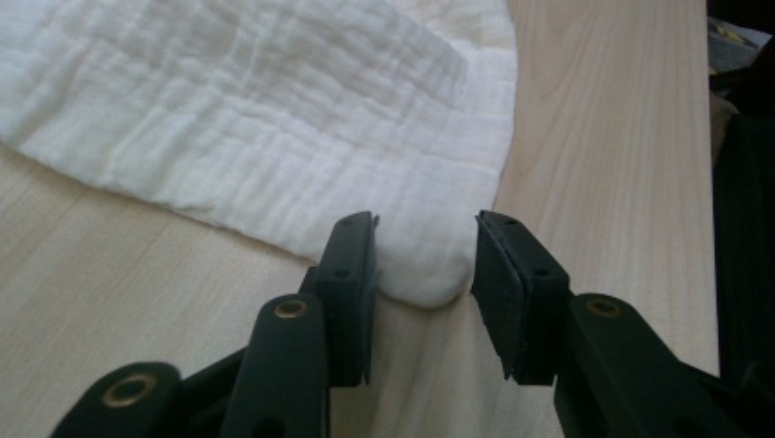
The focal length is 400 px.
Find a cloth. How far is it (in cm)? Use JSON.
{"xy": [273, 114], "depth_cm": 13.6}
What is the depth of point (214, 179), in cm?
12.1
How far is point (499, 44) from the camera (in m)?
0.165
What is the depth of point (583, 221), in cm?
13.5
